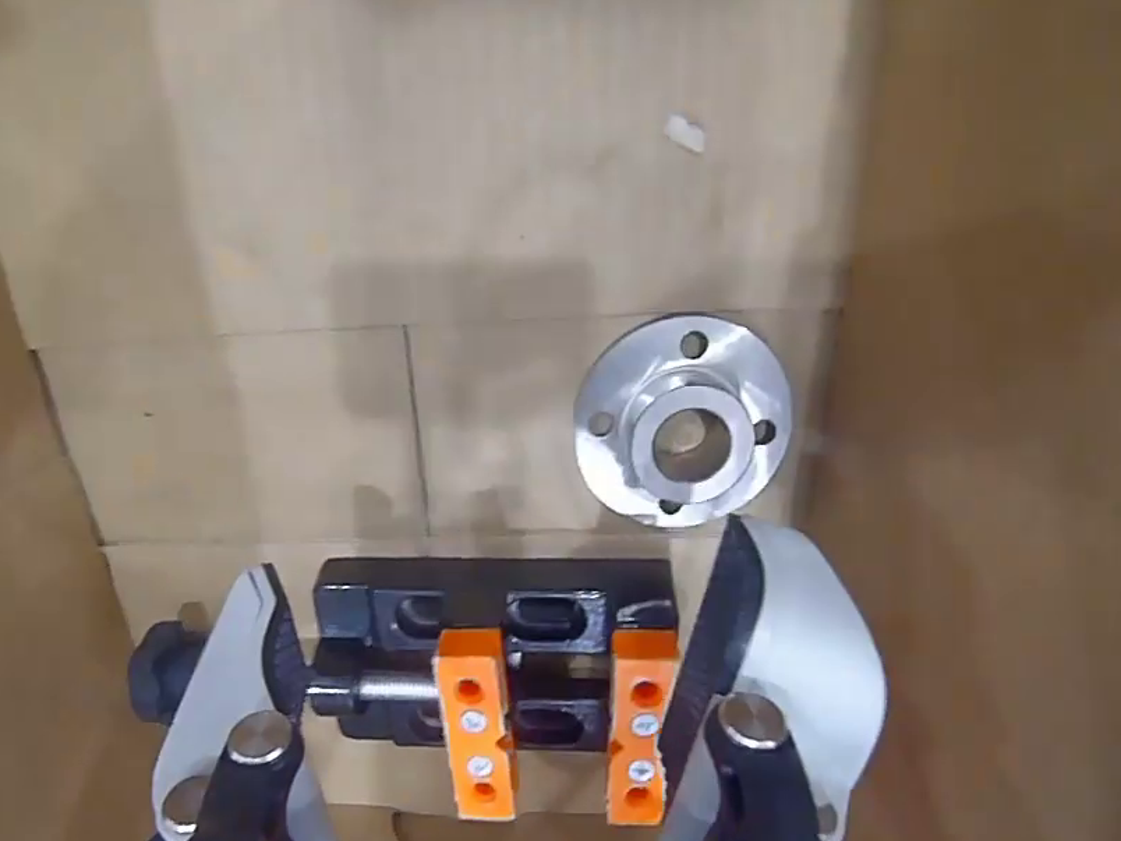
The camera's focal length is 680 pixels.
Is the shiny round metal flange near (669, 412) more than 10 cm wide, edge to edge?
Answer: No.
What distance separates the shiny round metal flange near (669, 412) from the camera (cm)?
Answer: 16
